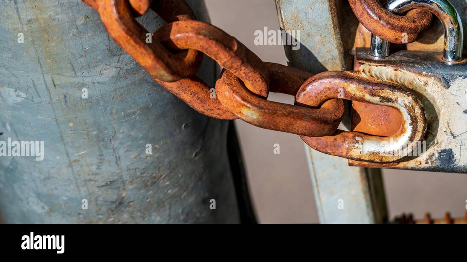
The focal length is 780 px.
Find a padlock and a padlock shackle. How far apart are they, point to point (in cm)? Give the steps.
Padlock: pixel (430, 85), depth ≈ 39.4 cm
Padlock shackle: pixel (436, 10), depth ≈ 38.3 cm
Difference in the image plane ≈ 3.7 cm
Depth difference = 39.4 − 38.3 = 1.1 cm
Total distance = √(difference in the image plane² + depth difference²) = √(3.7² + 1.1²) = 3.9 cm
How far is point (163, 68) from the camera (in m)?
0.344
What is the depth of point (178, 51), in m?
0.355
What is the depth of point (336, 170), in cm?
44.4
